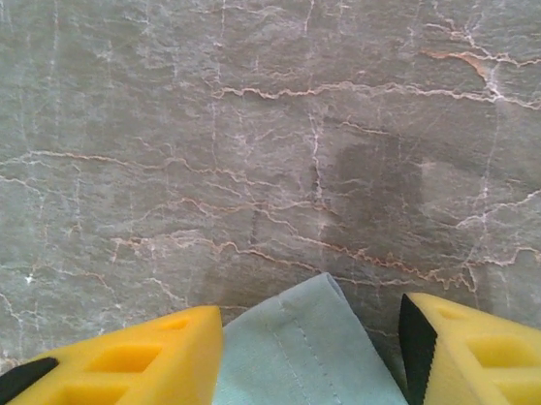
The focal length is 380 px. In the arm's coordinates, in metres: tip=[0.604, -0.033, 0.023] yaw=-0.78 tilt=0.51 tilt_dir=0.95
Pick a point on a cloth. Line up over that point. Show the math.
Cloth: at (301, 349)
Going straight down, the gripper lands at: (310, 314)
Gap right in the picture ≈ -0.002 m
Gap up in the picture ≈ -0.008 m
Picture right, in the arm's axes = (cos(yaw), sin(yaw)) = (cos(-0.78), sin(-0.78)) = (0.711, -0.703)
Picture up, in the arm's axes = (-sin(yaw), cos(yaw)) = (0.703, 0.711)
Move = gap right × picture right + gap up × picture up = -0.002 × (0.711, -0.703) + (-0.008) × (0.703, 0.711) = (-0.007, -0.004) m
Target = tip + move = (0.604, -0.033) + (-0.007, -0.004) = (0.597, -0.037) m
Distance to move = √((-0.007)² + (-0.004)²) = 0.008 m
Lined up already (within 0.02 m)? 0.008 < 0.02, so yes
